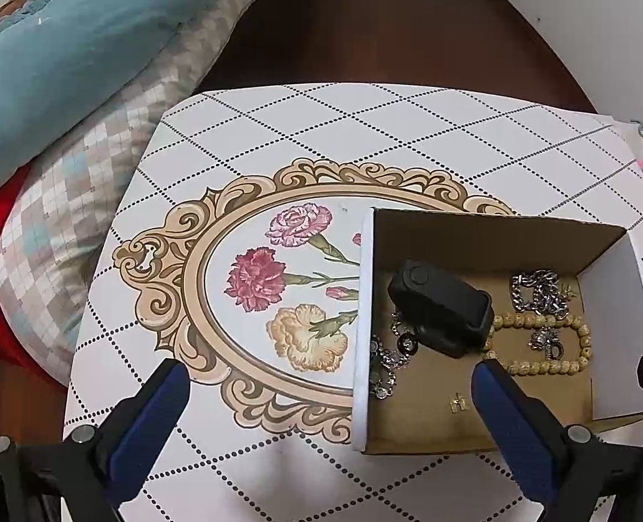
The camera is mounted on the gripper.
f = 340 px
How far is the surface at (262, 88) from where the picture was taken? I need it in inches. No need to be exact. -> 13 inches.
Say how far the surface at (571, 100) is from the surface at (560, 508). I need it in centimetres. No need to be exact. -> 141 centimetres.
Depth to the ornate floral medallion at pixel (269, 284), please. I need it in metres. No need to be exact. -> 0.23 metres.
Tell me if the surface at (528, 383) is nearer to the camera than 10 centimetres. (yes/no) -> No.
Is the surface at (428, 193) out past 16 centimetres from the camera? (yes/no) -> Yes.
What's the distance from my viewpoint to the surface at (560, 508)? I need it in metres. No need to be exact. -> 0.04 metres.
